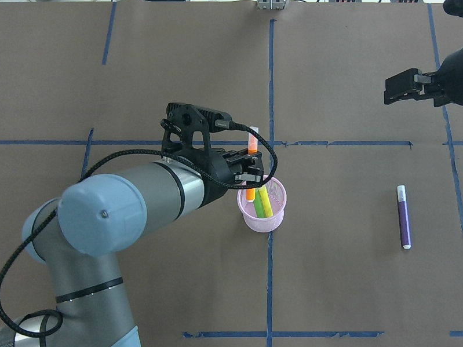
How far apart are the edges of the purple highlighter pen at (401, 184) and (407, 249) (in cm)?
13.6
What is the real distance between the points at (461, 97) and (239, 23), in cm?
67.6
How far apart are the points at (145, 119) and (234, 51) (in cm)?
27.1
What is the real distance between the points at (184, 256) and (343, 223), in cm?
32.9
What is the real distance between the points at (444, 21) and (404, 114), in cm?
30.0
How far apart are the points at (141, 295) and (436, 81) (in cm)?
63.6
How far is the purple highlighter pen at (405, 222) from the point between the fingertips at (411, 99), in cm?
27.7
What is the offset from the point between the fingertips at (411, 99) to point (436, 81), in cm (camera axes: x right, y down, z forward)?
-0.4, 0.3, -11.7
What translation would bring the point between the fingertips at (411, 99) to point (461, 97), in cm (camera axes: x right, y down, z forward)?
2.0, 2.8, -13.6
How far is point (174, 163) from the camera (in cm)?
47.6
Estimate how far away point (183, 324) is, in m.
0.76
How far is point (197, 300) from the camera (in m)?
0.78
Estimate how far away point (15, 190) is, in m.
0.85
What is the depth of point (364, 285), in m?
0.79
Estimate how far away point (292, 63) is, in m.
0.97
